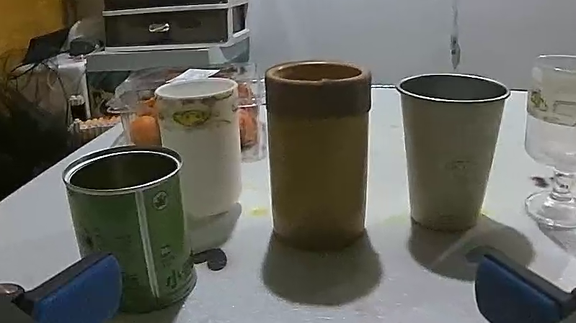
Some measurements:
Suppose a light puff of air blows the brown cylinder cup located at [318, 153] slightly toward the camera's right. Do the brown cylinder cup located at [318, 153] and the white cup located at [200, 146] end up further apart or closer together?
further apart
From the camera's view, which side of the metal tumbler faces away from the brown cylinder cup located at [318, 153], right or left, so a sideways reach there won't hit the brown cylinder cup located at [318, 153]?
right
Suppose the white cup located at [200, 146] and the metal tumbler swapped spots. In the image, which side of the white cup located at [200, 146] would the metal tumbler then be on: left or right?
left
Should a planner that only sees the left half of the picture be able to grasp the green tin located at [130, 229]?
yes
